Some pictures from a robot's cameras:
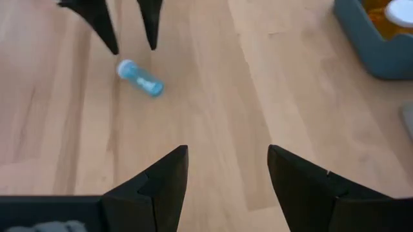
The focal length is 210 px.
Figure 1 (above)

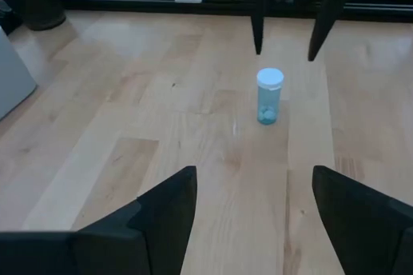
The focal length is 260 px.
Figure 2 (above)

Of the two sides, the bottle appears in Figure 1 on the left.
